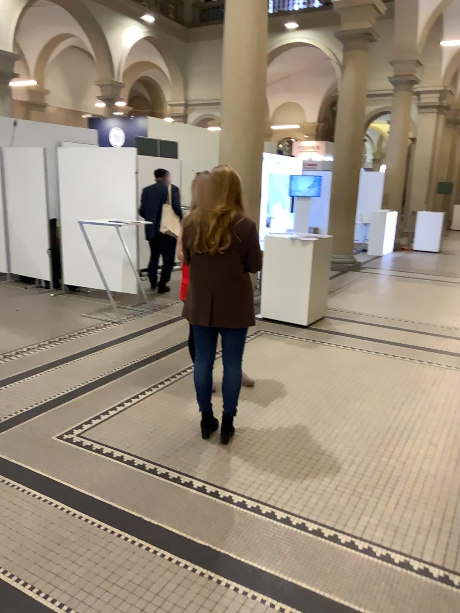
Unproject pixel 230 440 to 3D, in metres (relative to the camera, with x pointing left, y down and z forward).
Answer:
(0.01, 0.84, 3.14)

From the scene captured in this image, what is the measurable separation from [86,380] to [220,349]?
146cm

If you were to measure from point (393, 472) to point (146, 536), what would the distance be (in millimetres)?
1430

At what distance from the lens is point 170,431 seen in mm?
3240

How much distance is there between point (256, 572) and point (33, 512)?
1.11 meters

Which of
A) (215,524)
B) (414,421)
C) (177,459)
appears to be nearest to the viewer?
(215,524)

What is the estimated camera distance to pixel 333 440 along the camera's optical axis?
3.22 meters

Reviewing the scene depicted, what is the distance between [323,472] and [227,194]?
5.42 ft

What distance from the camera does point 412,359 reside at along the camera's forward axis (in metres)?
4.81

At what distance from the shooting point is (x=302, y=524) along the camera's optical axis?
2.42 m

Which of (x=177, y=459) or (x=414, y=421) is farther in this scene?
(x=414, y=421)

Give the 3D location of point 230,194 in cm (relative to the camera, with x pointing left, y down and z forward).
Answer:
(1, -62, 287)

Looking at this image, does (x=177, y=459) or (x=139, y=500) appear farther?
(x=177, y=459)

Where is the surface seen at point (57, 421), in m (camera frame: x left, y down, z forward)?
(1.14, 0.77, 3.34)

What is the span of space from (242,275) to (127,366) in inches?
72.1

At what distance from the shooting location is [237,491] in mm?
2654

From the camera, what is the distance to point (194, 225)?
2904 mm

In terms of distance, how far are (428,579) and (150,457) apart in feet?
5.06

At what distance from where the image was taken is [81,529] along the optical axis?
2.34m

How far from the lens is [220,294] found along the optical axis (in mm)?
2912

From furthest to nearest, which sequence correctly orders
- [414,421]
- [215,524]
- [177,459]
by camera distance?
[414,421]
[177,459]
[215,524]

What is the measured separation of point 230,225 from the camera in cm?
284
